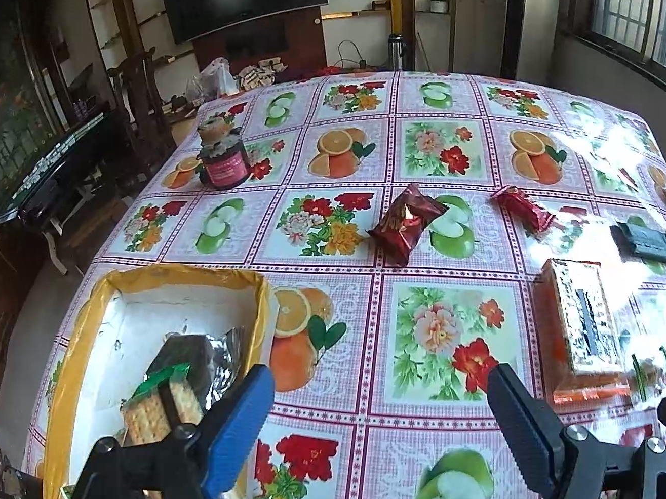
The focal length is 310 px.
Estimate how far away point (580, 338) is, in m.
0.188
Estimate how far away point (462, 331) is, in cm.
21.9
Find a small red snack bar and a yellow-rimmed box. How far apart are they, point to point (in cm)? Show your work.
Small red snack bar: at (412, 212), depth ≈ 24.7 cm
Yellow-rimmed box: at (127, 317), depth ≈ 23.0 cm
Offset in the image plane ≈ 28.6 cm
Depth offset = 24.7 - 23.0 = 1.7 cm
Distance = √(offset in the image plane² + depth offset²) = √(28.6² + 1.7²) = 28.7 cm
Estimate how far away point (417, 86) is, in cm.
39.1
